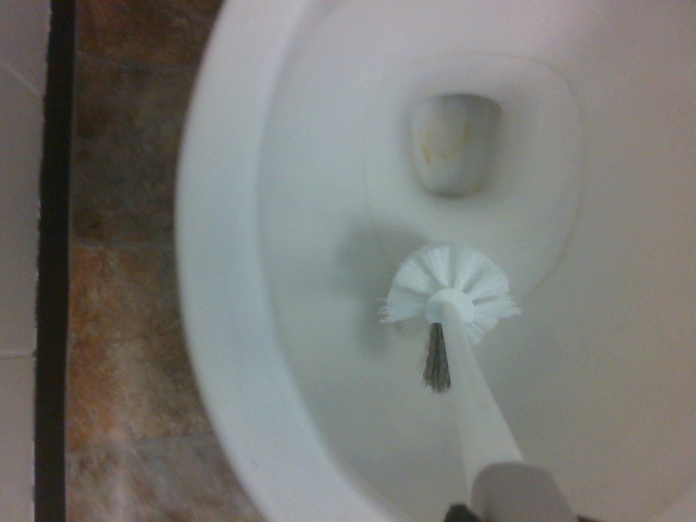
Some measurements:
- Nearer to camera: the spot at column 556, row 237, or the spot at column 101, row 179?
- the spot at column 556, row 237
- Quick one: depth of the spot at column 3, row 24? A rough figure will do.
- 0.61 m
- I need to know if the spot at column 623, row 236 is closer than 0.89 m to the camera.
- yes
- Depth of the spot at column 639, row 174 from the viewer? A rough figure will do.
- 0.44 m
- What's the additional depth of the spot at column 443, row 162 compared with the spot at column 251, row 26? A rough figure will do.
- 0.20 m
